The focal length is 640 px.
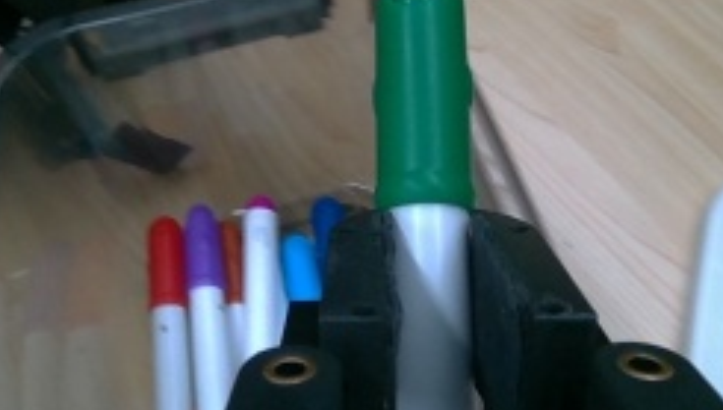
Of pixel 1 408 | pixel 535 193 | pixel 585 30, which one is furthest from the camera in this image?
pixel 585 30

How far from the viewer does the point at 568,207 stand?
0.322 m

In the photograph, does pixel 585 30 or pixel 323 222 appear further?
pixel 585 30

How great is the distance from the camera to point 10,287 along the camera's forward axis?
20.0 cm

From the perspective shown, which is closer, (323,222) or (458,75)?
(458,75)

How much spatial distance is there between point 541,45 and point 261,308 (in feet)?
0.743

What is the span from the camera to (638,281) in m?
0.299

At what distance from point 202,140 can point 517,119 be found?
0.169 metres

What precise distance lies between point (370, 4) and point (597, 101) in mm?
168

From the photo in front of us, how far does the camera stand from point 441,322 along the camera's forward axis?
94 millimetres

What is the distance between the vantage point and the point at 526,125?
350mm

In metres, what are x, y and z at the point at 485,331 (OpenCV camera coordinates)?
(0.017, 0.018, 0.089)

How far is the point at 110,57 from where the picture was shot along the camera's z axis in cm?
24.8

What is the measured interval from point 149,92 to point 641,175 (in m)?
0.242

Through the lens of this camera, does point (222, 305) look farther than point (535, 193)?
No

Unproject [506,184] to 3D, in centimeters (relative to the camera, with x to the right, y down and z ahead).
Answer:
(4.2, -0.6, 18.5)

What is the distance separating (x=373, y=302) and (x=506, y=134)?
28.6 cm

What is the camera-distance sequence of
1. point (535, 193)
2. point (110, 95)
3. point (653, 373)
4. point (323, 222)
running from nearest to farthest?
point (653, 373) < point (110, 95) < point (323, 222) < point (535, 193)

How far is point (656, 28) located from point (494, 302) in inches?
13.81

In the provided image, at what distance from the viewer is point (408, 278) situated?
0.098m

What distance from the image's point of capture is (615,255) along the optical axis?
1.007 feet

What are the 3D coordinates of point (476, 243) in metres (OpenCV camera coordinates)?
(0.018, 0.006, 0.097)

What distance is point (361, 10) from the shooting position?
0.820ft
